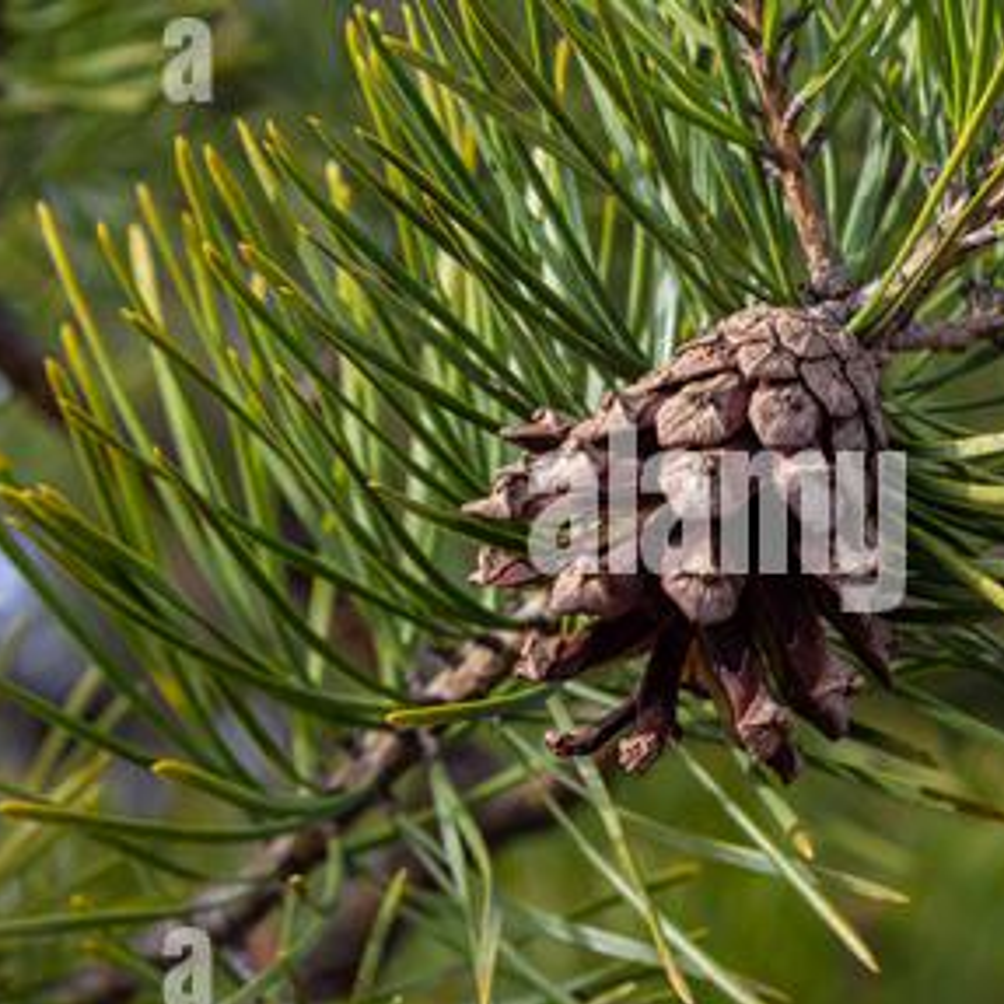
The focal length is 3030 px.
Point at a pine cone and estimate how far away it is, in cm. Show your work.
Position in the image: (690, 585)
Opposite edges: (638, 771), (774, 309)
Apparent size = √((774 − 638)² + (771 − 309)²) = 482 px
Real size ≈ 4.8 cm
Depth = focal length × real size / apparent size = 3030 × 4.8 / 482 = 30.2 cm
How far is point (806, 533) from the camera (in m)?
0.295
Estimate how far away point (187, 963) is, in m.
0.371
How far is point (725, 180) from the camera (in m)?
0.326
